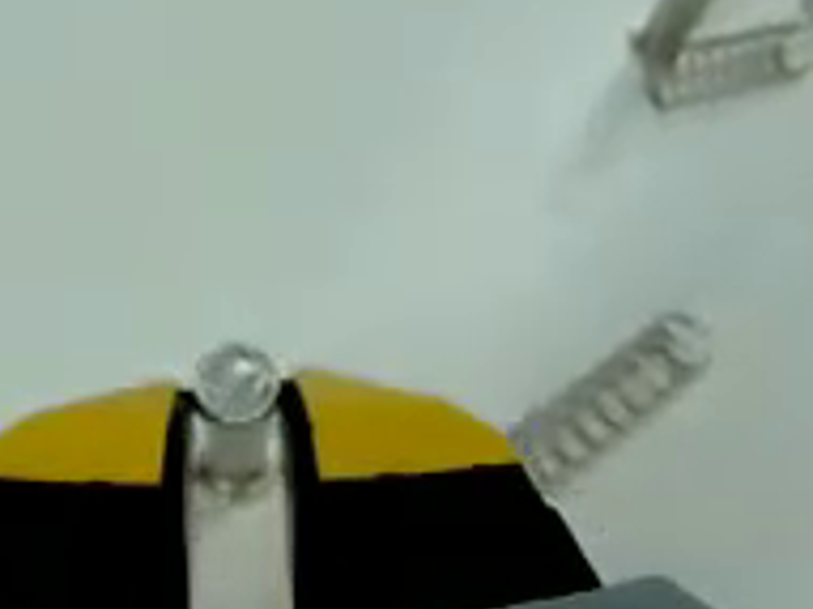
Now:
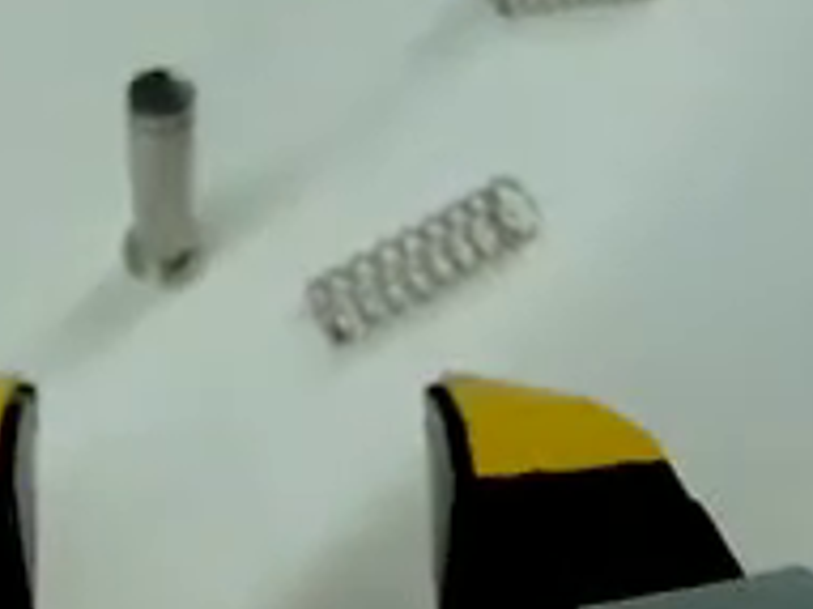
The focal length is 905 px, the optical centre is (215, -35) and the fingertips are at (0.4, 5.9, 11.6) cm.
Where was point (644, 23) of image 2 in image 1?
[794, 110]
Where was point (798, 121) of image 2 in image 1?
out of view
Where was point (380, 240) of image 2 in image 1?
[555, 394]
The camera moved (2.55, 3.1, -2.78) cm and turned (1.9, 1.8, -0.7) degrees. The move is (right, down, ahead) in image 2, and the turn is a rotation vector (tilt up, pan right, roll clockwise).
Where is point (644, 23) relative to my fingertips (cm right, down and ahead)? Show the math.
In image 1: (794, 110)
Lens distortion: too large to triangulate
Estimated depth ≈ 23.7 cm
Right of the camera ≈ 12.2 cm
Down from the camera ≈ 1.6 cm
Offset = (right, down, depth) - fingertips = (12.2, 1.6, 23.7) - (0.4, 5.9, 11.6) = (11.8, -4.3, 12.1) cm
Would closing now pinch that exact spot? no
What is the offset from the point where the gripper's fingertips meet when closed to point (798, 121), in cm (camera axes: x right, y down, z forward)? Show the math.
In image 1: out of view, so can't triangulate
Estimated depth ≈ 21.2 cm
Right of the camera ≈ 16.3 cm
Down from the camera ≈ 4.3 cm
Offset = (right, down, depth) - fingertips = (16.3, 4.3, 21.2) - (0.4, 5.9, 11.6) = (15.9, -1.6, 9.6) cm
Would closing now pinch that exact spot? no
